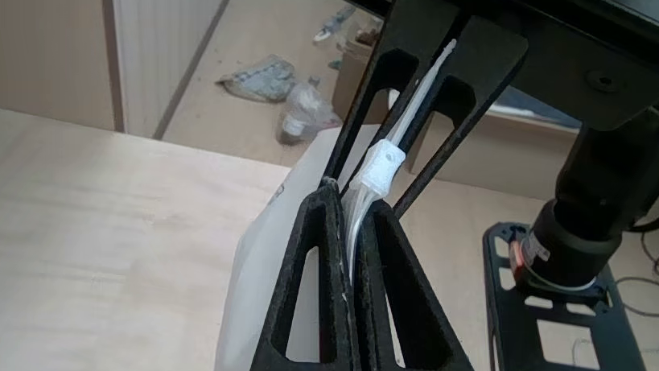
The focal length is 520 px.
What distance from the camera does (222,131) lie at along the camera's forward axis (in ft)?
5.419

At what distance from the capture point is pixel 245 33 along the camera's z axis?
2107mm

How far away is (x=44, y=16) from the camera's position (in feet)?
1.205

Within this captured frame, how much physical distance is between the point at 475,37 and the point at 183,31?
5.511ft

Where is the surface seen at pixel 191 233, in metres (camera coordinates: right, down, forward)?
(-0.096, 0.034, 0.359)

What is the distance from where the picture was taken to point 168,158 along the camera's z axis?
0.407 m

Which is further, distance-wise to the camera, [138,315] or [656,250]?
[656,250]

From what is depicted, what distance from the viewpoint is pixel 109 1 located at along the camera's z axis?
363 millimetres

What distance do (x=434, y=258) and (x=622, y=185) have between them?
92.2cm

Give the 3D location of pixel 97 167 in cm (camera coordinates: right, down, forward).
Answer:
(-17.4, -1.3, 38.5)

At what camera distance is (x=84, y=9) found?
362 mm

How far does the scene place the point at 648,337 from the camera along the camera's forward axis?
1.365 m

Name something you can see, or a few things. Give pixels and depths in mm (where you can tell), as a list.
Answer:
- white zip slider (382,163)
- floor (451,237): 1464 mm

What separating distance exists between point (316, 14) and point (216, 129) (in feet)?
3.033

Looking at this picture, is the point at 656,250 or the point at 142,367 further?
the point at 656,250

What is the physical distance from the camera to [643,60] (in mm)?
164

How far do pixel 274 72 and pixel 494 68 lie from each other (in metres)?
1.772

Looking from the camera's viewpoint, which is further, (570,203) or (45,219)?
(570,203)
